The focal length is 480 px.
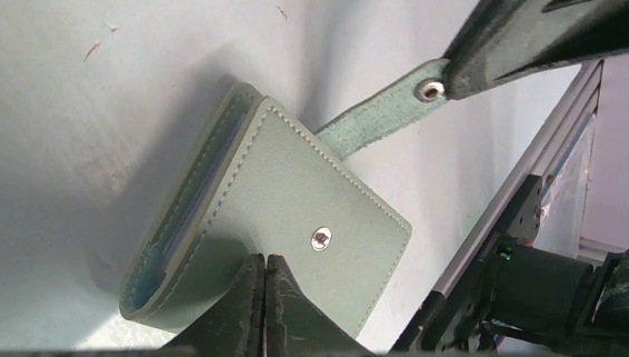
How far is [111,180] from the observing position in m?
0.125

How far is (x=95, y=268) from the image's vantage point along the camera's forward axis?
12.5 centimetres

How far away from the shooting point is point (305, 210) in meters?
0.157

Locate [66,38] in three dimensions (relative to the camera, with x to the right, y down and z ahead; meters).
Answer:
(-0.059, -0.033, 0.109)

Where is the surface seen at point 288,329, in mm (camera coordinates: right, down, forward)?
(-5, 27, 85)

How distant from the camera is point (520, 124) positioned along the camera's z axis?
38.8 cm

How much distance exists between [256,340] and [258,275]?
43 millimetres

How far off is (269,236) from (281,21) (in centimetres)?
7.3

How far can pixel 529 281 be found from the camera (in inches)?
13.88

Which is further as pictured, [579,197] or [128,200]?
[579,197]

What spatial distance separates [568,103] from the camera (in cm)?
48.4

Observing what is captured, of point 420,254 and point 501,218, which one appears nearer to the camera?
point 420,254

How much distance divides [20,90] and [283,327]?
0.259ft

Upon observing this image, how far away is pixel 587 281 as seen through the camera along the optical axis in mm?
341

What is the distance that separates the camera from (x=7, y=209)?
105 mm

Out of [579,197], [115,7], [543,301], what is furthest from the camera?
[579,197]

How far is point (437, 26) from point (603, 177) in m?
0.496

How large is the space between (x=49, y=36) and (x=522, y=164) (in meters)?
0.385

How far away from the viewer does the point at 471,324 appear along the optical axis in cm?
35.3

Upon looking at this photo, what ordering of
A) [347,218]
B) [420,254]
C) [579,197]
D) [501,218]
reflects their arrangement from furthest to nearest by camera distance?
[579,197] > [501,218] > [420,254] > [347,218]

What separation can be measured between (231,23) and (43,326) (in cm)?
10.2

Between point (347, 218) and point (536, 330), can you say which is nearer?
point (347, 218)

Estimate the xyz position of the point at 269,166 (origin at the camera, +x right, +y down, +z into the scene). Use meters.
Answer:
(-0.014, -0.003, 0.142)
